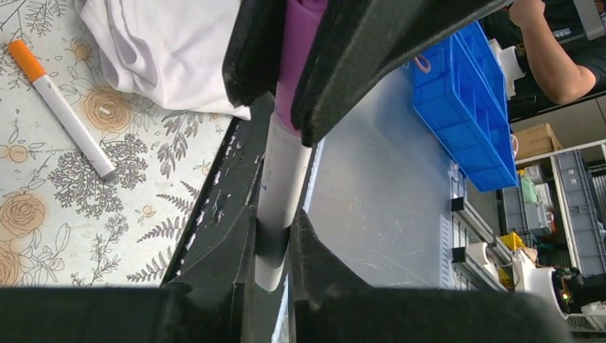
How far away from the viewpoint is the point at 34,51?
10.92 inches

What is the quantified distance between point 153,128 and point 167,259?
0.386 feet

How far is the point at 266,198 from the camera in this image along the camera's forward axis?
0.120 metres

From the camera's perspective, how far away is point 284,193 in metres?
0.117

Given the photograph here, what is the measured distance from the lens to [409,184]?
68.7 cm

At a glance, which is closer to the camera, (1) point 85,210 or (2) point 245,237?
(2) point 245,237

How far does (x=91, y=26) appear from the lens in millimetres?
300

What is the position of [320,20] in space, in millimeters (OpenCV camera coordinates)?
(3, -29, 72)

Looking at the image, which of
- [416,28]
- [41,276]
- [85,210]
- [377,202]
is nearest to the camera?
[416,28]

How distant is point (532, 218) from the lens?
3.679 meters

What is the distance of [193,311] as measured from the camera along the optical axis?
0.125ft

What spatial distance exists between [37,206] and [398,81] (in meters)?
0.668

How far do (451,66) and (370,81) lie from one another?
2.408 ft

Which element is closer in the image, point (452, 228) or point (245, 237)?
point (245, 237)

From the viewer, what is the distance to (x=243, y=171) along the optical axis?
404 millimetres

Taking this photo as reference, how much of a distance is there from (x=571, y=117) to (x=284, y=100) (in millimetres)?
5602

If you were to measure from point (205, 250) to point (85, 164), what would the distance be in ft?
0.415

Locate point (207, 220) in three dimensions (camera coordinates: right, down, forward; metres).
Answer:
(-0.090, 0.046, 0.357)

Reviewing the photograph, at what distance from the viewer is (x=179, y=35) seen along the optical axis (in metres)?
0.363

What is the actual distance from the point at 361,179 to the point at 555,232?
12.652ft

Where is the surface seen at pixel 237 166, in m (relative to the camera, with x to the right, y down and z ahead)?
(-0.069, -0.006, 0.401)

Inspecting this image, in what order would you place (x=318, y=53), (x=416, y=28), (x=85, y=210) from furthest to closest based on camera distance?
(x=85, y=210) > (x=416, y=28) > (x=318, y=53)

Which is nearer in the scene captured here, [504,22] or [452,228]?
[452,228]
